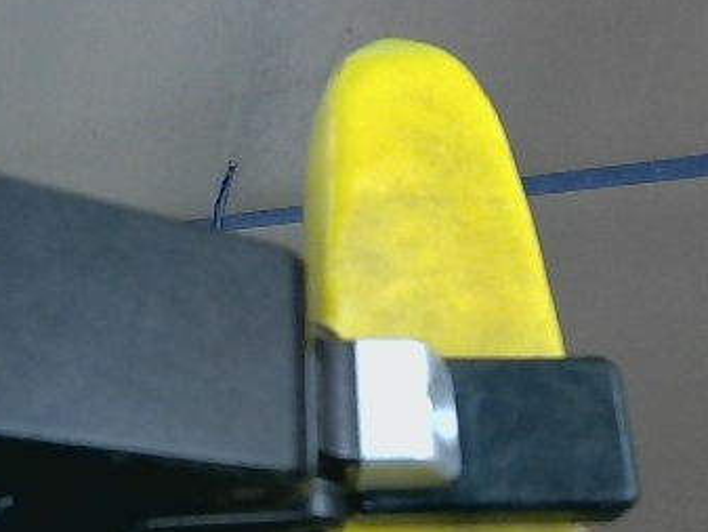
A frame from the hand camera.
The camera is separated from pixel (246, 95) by 0.599 m.
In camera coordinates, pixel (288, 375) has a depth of 0.098 m.
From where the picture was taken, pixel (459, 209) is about 0.132 m away.
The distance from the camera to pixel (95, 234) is 0.093 m.
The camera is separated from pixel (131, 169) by 0.647 m.
